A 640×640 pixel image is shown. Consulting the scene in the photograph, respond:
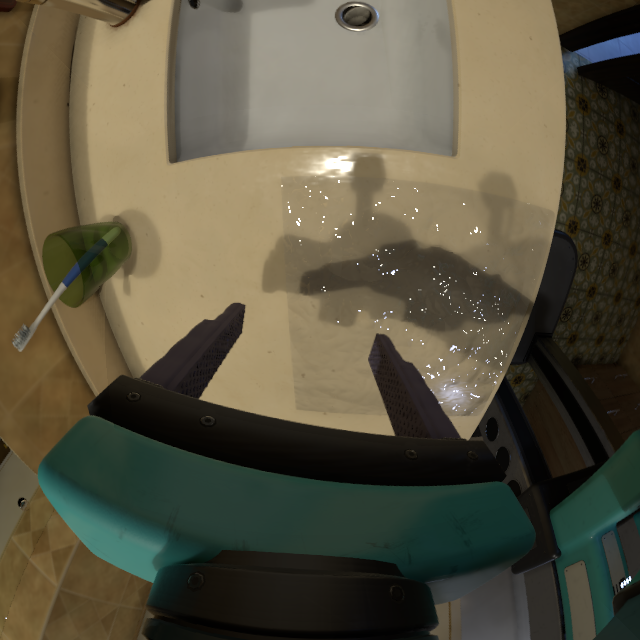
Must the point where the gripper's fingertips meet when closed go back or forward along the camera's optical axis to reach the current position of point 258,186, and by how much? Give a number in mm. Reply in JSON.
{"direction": "forward", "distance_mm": 25}

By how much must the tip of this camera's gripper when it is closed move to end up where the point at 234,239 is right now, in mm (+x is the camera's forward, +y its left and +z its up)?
(55, 79, 92)

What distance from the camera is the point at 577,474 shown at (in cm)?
31.8

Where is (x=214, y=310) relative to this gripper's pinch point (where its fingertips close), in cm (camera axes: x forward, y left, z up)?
(10.2, 11.7, 2.1)

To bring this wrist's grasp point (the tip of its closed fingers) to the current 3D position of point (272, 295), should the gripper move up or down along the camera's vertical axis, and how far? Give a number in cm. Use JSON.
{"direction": "up", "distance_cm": 3.6}

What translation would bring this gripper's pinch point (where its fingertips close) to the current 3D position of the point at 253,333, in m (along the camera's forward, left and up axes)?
(0.113, 0.071, -0.006)

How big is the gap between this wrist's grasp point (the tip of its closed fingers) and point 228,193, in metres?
0.159

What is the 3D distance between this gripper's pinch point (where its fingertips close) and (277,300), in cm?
9.9

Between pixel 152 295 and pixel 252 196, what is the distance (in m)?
0.190

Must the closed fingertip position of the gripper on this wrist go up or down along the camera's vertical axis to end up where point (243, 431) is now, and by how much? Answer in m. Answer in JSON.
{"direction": "down", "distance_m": 0.019}

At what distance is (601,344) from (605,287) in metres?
0.438

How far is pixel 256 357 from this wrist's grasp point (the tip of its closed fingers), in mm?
155

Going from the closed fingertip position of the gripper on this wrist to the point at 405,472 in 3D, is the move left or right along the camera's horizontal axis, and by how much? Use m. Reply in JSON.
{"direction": "right", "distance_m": 0.032}

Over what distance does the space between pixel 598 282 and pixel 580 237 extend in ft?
1.079

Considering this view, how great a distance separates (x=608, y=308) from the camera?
0.960 meters

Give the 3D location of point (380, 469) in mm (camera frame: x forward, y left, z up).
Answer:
(64, -16, -39)

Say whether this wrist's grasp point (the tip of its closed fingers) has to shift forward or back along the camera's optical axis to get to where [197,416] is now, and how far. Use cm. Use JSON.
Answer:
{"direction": "back", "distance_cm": 14.1}

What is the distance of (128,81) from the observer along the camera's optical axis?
16.8 centimetres

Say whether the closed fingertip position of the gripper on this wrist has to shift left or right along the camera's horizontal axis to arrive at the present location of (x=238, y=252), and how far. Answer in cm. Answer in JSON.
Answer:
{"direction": "left", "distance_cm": 7.6}

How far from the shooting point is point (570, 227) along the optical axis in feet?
2.693
